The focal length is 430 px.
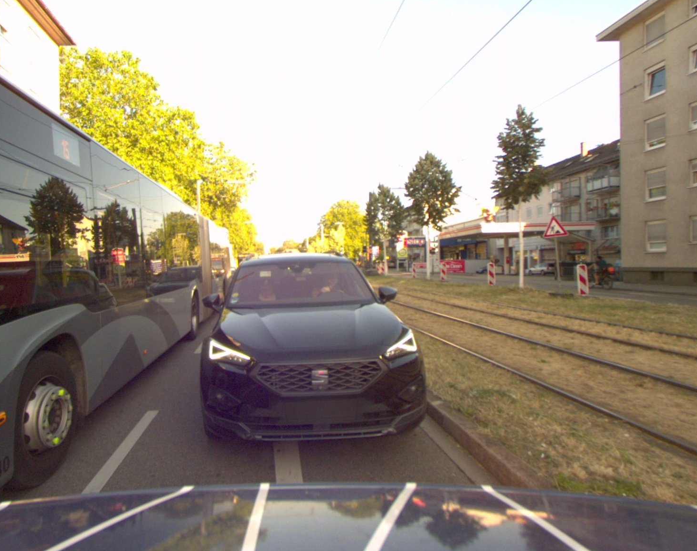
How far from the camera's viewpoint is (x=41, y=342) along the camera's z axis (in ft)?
8.82

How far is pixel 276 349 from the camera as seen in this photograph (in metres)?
3.33

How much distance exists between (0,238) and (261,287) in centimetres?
451

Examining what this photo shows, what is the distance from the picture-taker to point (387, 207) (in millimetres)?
36730

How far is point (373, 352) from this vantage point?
342cm

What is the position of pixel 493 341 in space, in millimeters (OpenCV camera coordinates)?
(2620, 1274, 9097)

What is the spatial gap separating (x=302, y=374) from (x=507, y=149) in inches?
713

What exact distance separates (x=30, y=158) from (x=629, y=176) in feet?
101

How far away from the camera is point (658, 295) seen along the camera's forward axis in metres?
22.3

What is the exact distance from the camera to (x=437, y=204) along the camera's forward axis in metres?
28.5

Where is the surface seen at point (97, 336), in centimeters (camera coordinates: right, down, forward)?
(-238, 57, 368)

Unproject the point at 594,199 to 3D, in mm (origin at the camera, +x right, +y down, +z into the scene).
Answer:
(25558, -8326, 53143)

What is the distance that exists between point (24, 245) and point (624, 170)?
99.8 feet

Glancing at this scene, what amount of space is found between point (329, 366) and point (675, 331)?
10150mm

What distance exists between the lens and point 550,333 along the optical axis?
10.4 m

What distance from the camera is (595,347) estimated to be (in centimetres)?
875

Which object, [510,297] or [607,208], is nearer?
[510,297]

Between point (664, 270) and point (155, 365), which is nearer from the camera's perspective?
point (155, 365)

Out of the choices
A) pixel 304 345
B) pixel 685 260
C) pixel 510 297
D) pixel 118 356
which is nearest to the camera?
pixel 304 345

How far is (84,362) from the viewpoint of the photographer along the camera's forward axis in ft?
11.0

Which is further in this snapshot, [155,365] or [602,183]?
[602,183]

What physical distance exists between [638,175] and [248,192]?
113 feet

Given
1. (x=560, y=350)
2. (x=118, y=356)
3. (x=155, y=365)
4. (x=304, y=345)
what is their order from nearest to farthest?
(x=304, y=345), (x=118, y=356), (x=155, y=365), (x=560, y=350)
